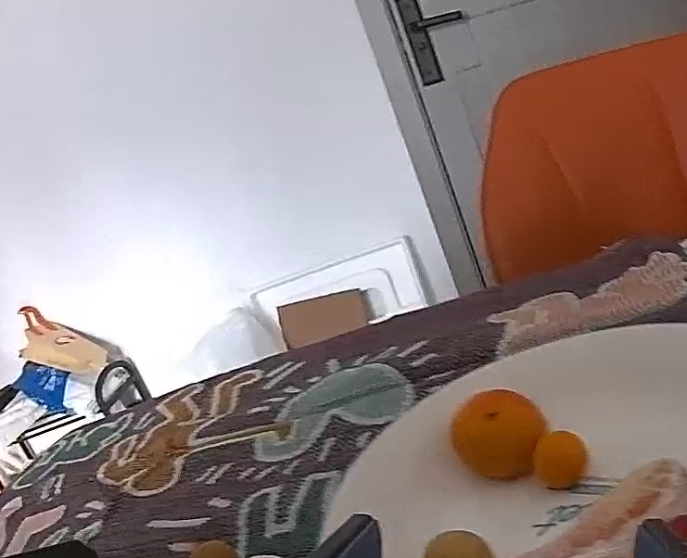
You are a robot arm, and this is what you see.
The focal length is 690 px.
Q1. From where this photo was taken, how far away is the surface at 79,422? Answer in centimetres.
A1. approx. 188.2 cm

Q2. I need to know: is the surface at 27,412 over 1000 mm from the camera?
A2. yes

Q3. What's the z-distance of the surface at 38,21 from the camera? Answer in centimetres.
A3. approx. 182.3 cm

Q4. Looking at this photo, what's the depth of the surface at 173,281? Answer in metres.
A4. approx. 1.984 m

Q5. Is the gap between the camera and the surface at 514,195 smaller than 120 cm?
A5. yes

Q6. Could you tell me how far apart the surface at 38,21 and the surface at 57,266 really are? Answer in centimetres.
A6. approx. 74.3 cm

